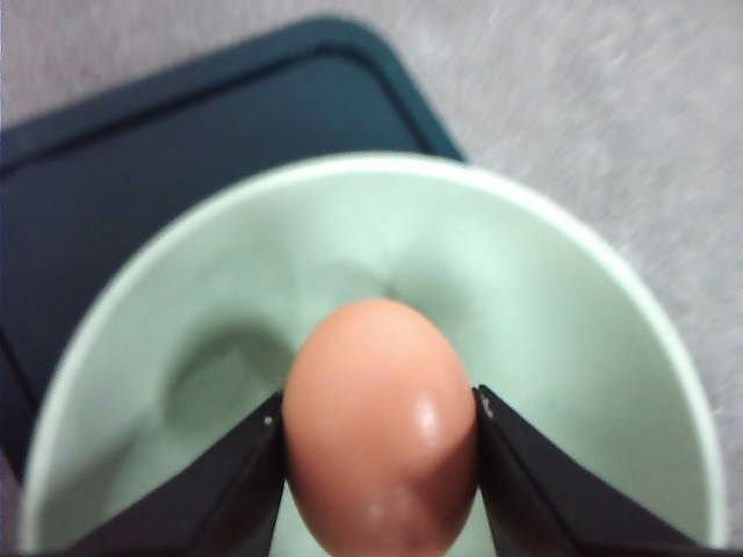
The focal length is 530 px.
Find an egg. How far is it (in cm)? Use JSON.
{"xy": [377, 411], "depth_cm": 9.5}
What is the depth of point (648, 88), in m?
0.224
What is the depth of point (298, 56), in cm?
19.1
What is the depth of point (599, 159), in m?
0.209
